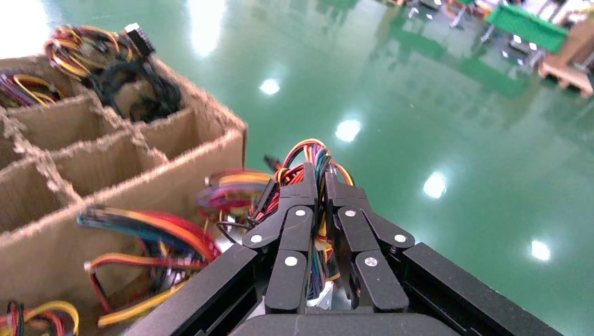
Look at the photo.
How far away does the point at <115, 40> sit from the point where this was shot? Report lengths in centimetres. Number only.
44.5
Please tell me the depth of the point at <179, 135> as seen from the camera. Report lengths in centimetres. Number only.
43.1
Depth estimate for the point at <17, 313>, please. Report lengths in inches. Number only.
9.3
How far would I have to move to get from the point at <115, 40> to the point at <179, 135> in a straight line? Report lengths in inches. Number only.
6.9
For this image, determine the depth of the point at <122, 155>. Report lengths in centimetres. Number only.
37.2
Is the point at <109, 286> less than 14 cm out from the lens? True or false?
False
